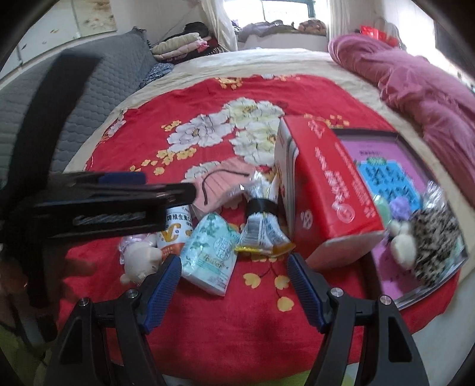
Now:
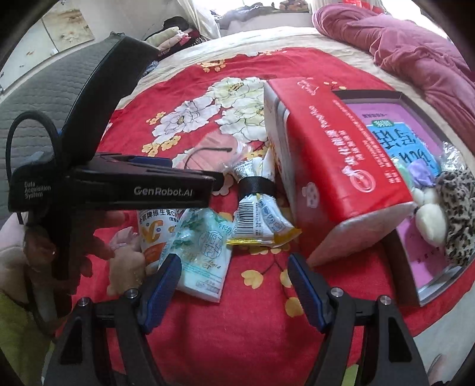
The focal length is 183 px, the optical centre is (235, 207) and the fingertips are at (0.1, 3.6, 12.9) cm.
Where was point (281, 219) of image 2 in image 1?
[280, 235]
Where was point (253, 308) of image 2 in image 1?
[251, 304]
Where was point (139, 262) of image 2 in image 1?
[158, 256]
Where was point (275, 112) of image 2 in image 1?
[286, 148]
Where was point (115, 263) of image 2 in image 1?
[131, 255]
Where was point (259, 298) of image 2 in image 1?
[256, 295]
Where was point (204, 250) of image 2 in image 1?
[218, 252]
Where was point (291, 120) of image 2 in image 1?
[299, 158]
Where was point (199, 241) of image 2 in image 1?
[215, 244]
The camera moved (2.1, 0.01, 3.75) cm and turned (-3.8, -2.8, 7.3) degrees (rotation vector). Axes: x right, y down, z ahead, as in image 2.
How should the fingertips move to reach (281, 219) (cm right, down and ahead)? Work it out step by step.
Match in image 1: (280, 235)
Lens distortion: small
With the camera's turn undone = (280, 235) rotated by (3.8, 2.8, -7.3) degrees = (292, 216)
Shift in x = 292 - 281 = 11 px
Pixels from centre = 292 - 235 = 57 px
Depth = (focal length * move right - pixels from centre * move ahead) / shift = (183 * 2.1 - 57 * 3.75) / 11 = (384.3 - 213.75) / 11 = 170.55 / 11 = 15.5 cm
Right of the camera = (x - centre x) * depth / focal length = (281 - 235) * 15.5 / 183 = 3.9 cm
Down from the camera = (y - centre y) * depth / focal length = (219 - 207) * 15.5 / 183 = 1.0 cm
Offset = (right, down, depth) - fingertips = (3.9, 1.0, 15.5) - (0.1, 3.6, 12.9) = (3.8, -2.6, 2.6) cm
Between the fingers? no
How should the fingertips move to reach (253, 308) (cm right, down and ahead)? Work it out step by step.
Match in image 1: (251, 304)
Lens distortion: noticeable, but triangulation still works here
With the camera's turn undone = (251, 304) rotated by (3.8, 2.8, -7.3) degrees = (271, 286)
Shift in y = 286 - 308 = -22 px
Pixels from centre = 286 - 207 = 79 px
Depth = (focal length * move down - pixels from centre * move ahead) / shift = (183 * 0.01 - 79 * 3.75) / (-22) = (1.83 - 296.25) / (-22) = -294.42 / (-22) = 13.4 cm
Right of the camera ~ 1.5 cm
Down from the camera ~ 8.4 cm
Offset = (right, down, depth) - fingertips = (1.5, 8.4, 13.4) - (0.1, 3.6, 12.9) = (1.4, 4.8, 0.5) cm
Between the fingers? no
